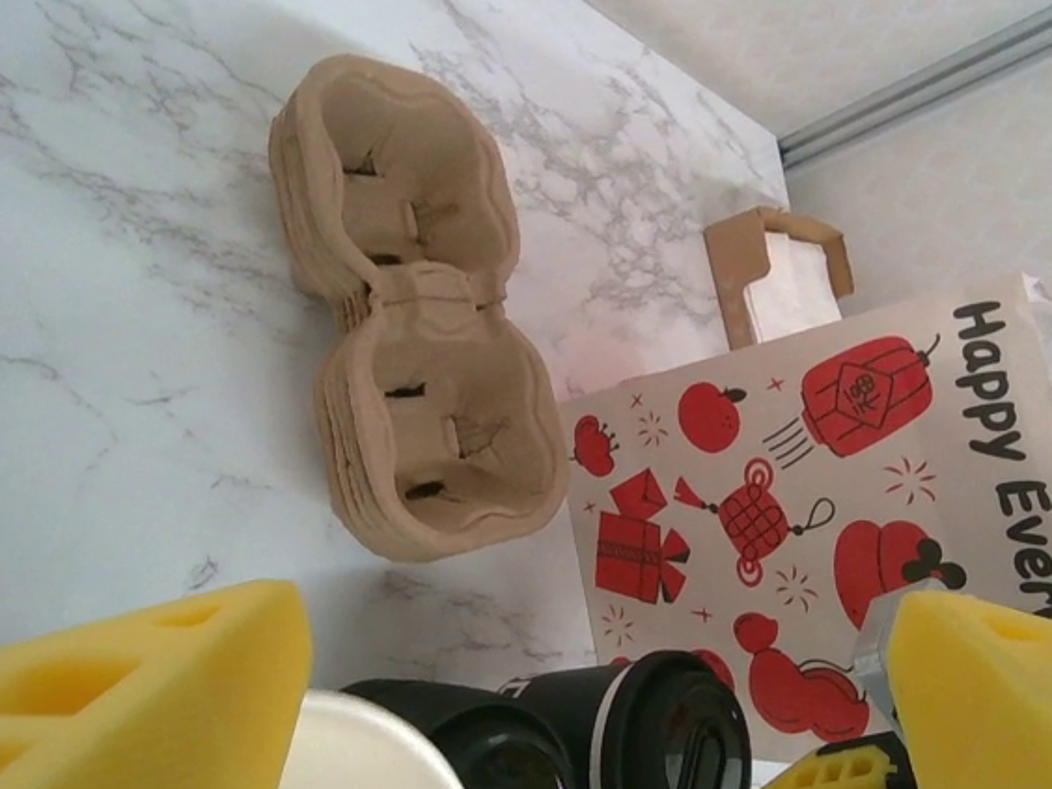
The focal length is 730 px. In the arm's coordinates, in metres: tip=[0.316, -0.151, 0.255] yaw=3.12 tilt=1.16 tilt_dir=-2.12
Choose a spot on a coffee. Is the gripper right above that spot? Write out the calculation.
Coffee: pixel (653, 745)
Where the gripper would land: (60, 660)
Gap right in the picture ≈ 0.178 m
Gap up in the picture ≈ -0.026 m
Picture right, in the arm's axes = (cos(yaw), sin(yaw)) = (cos(3.12), sin(3.12)) = (-1.000, 0.022)
Picture up, in the arm's axes = (-sin(yaw), cos(yaw)) = (-0.022, -1.000)
Move = gap right * picture right + gap up * picture up = 0.178 * (-1.000, 0.022) + (-0.026) * (-0.022, -1.000) = (-0.177, 0.030) m
New position = tip + move = (0.316, -0.151) + (-0.177, 0.030) = (0.139, -0.121) m
Length of the move = sqrt((-0.177)^2 + 0.030^2) = 0.180 m
Lined up (within 0.02 m)? 0.180 >= 0.02, so no
